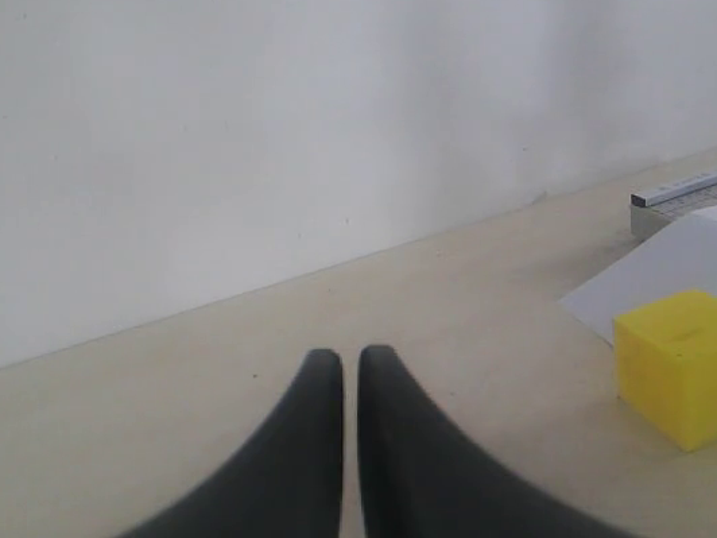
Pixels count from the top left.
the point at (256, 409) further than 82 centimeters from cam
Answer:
No
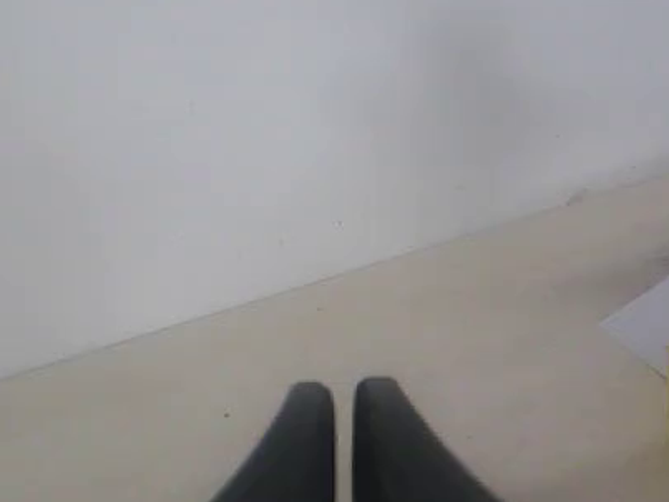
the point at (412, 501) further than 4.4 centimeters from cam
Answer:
Yes
